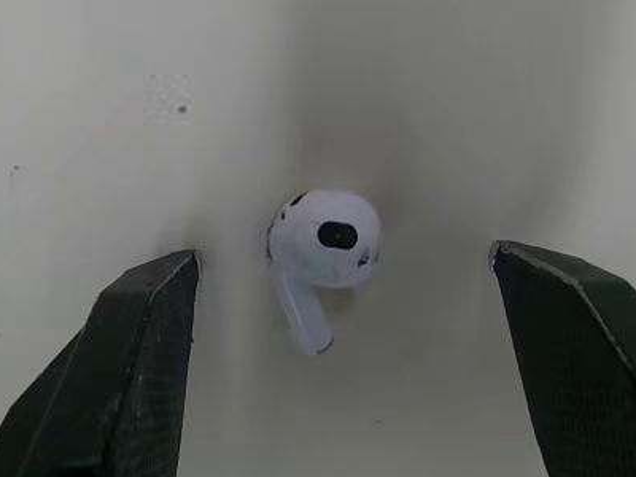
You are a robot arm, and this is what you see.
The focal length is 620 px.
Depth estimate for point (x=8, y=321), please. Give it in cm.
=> around 10.5 cm
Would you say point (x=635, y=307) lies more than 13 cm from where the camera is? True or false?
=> false
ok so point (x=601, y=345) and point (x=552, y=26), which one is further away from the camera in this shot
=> point (x=552, y=26)
